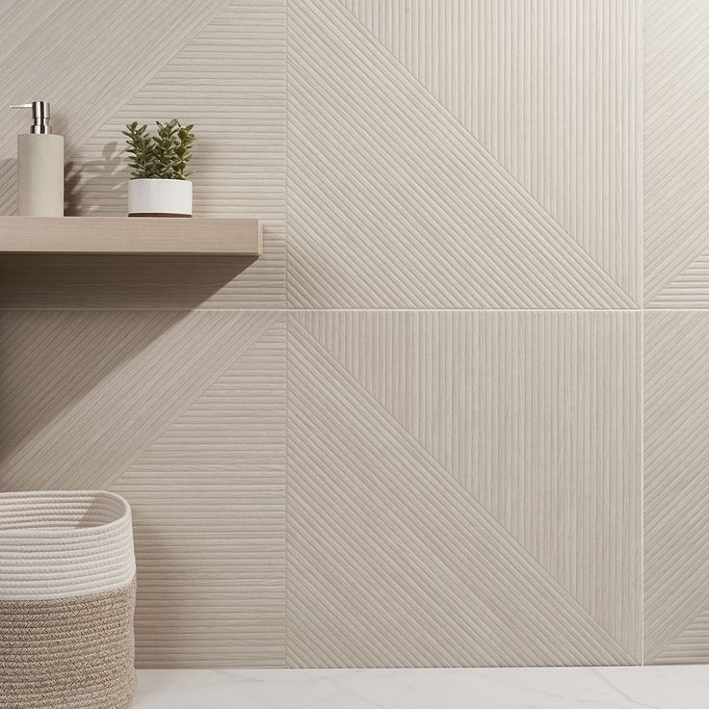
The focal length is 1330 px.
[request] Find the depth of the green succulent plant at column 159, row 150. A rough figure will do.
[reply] 2.2 metres.
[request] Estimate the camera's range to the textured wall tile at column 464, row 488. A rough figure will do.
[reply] 2.3 metres.
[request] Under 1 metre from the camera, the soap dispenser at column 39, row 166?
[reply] Nope.
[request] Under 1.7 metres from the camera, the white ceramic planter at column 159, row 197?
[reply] Nope.
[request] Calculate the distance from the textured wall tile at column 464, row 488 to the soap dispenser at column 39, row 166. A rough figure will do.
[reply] 0.9 metres.
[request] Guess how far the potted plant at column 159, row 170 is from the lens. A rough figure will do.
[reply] 2.2 metres.
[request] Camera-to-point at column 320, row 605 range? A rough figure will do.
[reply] 2.2 metres.
